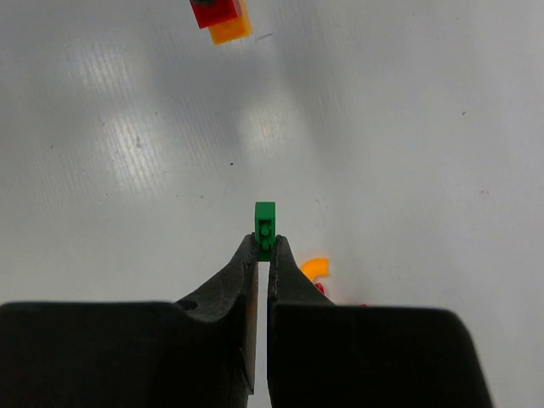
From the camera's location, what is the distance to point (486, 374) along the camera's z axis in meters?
0.35

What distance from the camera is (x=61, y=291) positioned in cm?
30.7

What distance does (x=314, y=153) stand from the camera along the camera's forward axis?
319mm

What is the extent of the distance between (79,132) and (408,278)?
343 millimetres

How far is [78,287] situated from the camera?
1.012 ft

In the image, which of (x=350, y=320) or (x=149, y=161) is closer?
(x=350, y=320)

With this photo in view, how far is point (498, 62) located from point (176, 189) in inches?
13.37

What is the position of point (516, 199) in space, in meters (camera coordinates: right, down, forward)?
(0.243, -0.003, 0.338)

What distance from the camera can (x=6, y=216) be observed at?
300mm

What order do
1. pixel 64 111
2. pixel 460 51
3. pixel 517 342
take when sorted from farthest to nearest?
pixel 517 342 → pixel 460 51 → pixel 64 111

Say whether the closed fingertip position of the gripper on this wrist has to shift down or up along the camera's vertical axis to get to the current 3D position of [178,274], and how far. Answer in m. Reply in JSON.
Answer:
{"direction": "down", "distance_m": 0.050}

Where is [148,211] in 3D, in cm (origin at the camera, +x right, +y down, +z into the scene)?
(-12.1, 0.9, 31.0)

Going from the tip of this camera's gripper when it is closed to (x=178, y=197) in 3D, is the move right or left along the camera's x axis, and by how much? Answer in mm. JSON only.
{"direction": "left", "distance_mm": 88}

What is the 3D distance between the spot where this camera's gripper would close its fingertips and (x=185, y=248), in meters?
0.19

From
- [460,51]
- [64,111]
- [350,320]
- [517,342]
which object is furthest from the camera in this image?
[517,342]

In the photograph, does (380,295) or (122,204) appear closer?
(122,204)

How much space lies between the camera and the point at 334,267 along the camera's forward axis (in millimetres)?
327

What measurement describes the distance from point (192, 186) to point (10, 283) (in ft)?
0.62

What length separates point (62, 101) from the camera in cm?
29.9

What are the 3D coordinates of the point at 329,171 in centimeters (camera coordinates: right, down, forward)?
(4.9, -3.0, 32.1)

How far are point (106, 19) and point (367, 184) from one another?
11.21 inches

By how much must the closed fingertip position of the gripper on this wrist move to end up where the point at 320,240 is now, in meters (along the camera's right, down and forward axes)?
(0.046, 0.019, 0.175)

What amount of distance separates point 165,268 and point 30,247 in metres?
0.12

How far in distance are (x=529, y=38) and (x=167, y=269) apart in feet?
1.39

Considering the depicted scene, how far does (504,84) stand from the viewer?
1.083ft

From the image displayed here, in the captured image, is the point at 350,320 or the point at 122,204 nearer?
the point at 350,320

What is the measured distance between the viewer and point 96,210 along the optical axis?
12.05 inches
